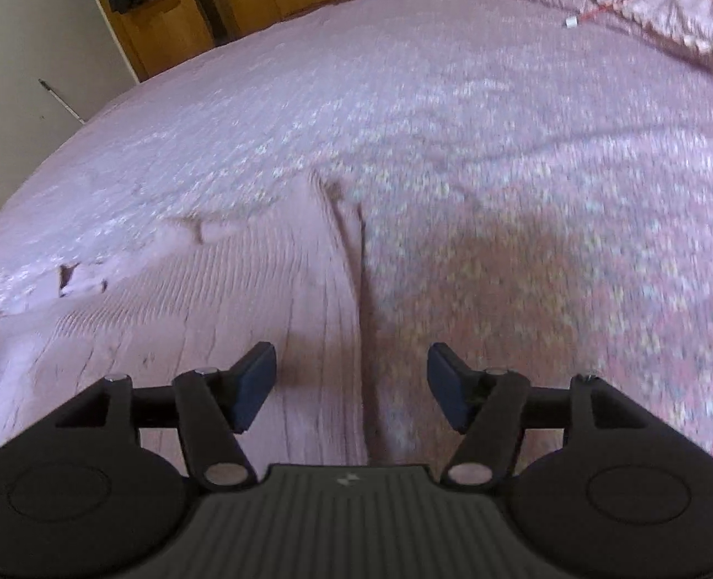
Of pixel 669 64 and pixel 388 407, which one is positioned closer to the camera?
pixel 388 407

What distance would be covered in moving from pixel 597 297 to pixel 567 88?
255 mm

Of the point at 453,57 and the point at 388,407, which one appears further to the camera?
the point at 453,57

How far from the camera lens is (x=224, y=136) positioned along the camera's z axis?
47.7 centimetres

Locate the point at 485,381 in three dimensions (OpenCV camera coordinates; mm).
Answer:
(32, 23, 97)

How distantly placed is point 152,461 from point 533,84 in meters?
0.423

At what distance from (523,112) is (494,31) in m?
0.294

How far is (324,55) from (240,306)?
0.560 metres

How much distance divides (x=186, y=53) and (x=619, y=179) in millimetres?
3324

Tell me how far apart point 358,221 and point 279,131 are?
0.725 ft

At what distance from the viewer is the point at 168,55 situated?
2649mm

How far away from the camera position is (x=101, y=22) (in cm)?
234.9

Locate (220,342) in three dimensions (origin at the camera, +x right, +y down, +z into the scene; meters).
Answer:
(-0.079, 0.032, 0.231)

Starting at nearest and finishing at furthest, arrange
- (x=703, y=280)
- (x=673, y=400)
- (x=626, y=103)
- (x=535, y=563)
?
(x=535, y=563) → (x=673, y=400) → (x=703, y=280) → (x=626, y=103)

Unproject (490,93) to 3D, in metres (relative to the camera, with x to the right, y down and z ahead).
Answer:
(0.131, -0.186, 0.350)

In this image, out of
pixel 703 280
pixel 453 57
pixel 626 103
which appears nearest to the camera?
pixel 703 280

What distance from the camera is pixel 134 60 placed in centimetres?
270.1

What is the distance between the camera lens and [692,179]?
0.685 feet

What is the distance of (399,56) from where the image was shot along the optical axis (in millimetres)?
505

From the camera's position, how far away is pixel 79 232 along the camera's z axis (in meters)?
0.429

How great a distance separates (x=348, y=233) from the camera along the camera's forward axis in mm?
263

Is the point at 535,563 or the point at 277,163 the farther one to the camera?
the point at 277,163

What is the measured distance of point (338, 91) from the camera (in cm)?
46.3
